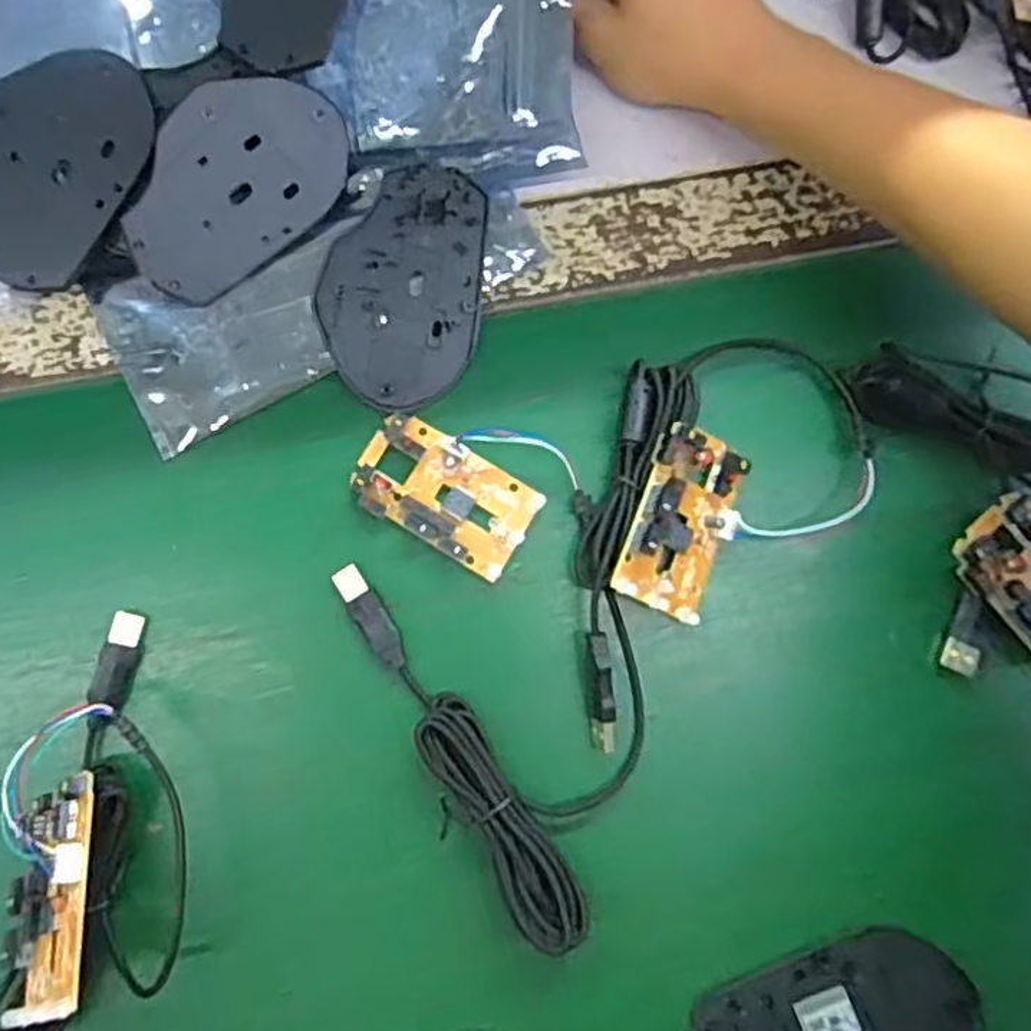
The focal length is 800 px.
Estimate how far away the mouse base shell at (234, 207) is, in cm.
35.8
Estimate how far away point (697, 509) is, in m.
0.334
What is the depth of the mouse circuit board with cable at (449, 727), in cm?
33.8
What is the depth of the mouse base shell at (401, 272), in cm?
36.6
